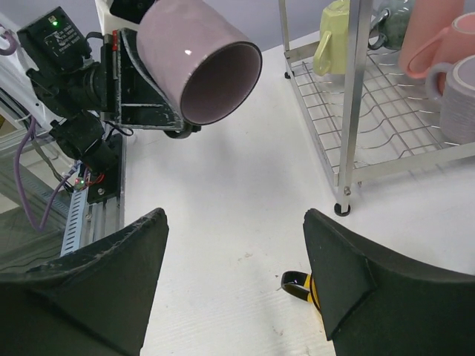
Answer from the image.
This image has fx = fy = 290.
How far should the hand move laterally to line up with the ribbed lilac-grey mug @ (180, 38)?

1.8 inches left.

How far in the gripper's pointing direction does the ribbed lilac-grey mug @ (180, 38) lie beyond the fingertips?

6.0 inches.

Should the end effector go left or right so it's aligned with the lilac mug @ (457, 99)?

Right.

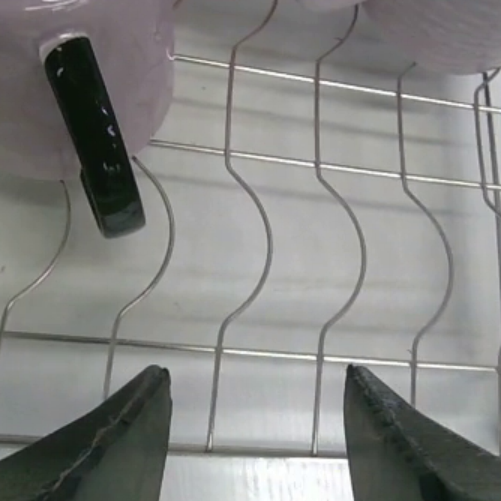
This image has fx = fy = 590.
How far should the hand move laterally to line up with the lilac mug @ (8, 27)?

2.4 inches left.

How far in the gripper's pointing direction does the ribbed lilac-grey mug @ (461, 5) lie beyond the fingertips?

5.9 inches.

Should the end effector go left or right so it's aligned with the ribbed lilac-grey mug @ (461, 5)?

Right.

